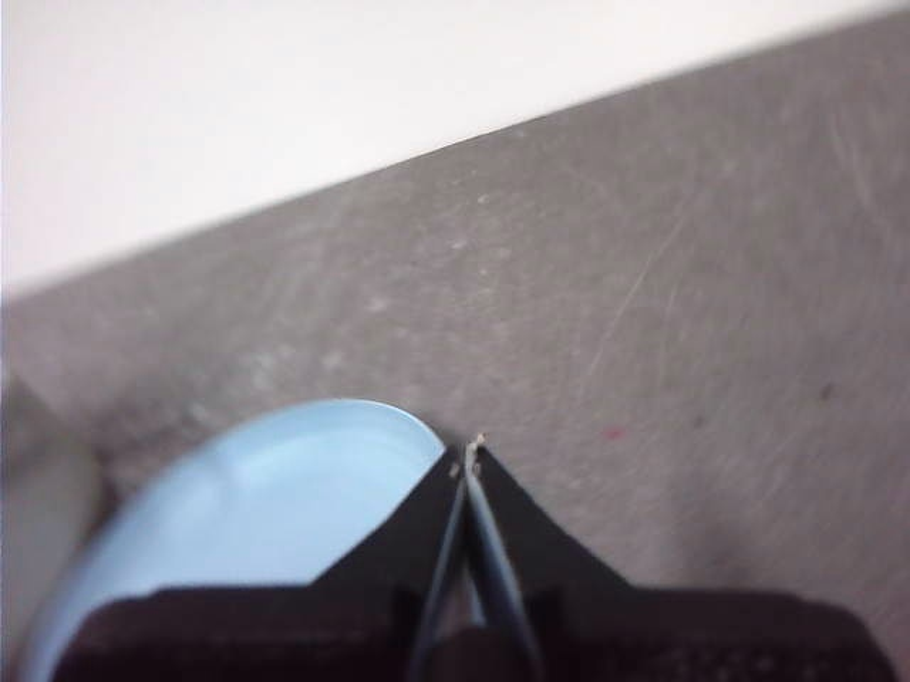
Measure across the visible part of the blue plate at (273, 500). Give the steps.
True span ≈ 19.5 cm
Edge pixels: (51, 599), (435, 435)
Span in the image = √((435 − 51)² + (599 − 435)²) = 418 px
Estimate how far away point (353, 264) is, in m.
0.559
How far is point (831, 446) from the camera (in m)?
0.249
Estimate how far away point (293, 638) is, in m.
0.052
